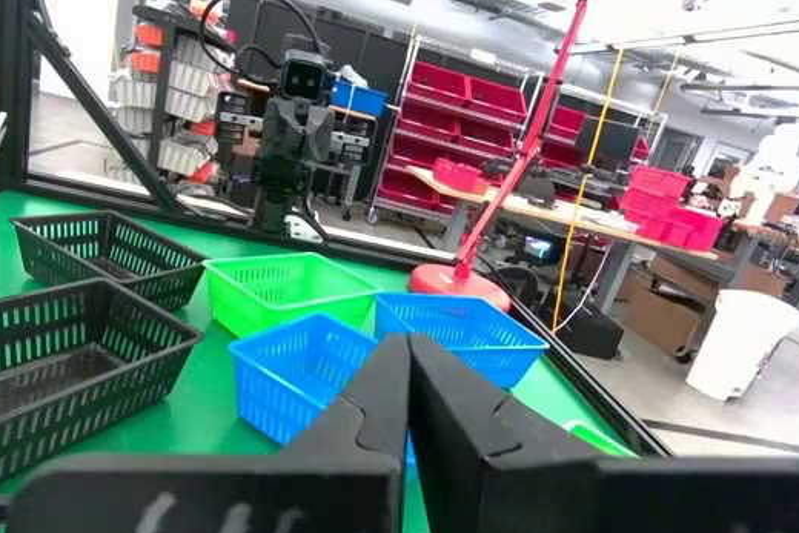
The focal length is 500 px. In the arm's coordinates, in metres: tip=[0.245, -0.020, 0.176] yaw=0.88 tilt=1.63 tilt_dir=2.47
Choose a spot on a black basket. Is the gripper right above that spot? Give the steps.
Black basket: at (9, 374)
Where the gripper would land: below the picture
Gap right in the picture ≈ -0.209 m
Gap up in the picture ≈ 0.198 m
Picture right, in the arm's axes = (cos(yaw), sin(yaw)) = (cos(0.88), sin(0.88)) = (0.637, 0.771)
Picture up, in the arm's axes = (-sin(yaw), cos(yaw)) = (-0.771, 0.637)
Move = gap right × picture right + gap up × picture up = -0.209 × (0.637, 0.771) + 0.198 × (-0.771, 0.637) = (-0.286, -0.035) m
New position = tip + move = (0.245, -0.020) + (-0.286, -0.035) = (-0.041, -0.055) m
Distance to move = √((-0.286)² + (-0.035)²) = 0.288 m
Lined up (within 0.02 m)? 0.288 ≥ 0.02, so no
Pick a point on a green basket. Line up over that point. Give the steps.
Green basket: at (277, 288)
Where the gripper would land: below the picture
Gap right in the picture ≈ -0.064 m
Gap up in the picture ≈ 0.416 m
Picture right, in the arm's axes = (cos(yaw), sin(yaw)) = (cos(0.88), sin(0.88)) = (0.637, 0.771)
Picture up, in the arm's axes = (-sin(yaw), cos(yaw)) = (-0.771, 0.637)
Move = gap right × picture right + gap up × picture up = -0.064 × (0.637, 0.771) + 0.416 × (-0.771, 0.637) = (-0.362, 0.216) m
New position = tip + move = (0.245, -0.020) + (-0.362, 0.216) = (-0.117, 0.196) m
Distance to move = √((-0.362)² + 0.216²) = 0.422 m
Already lined up (within 0.02 m)? 0.422 ≥ 0.02, so no
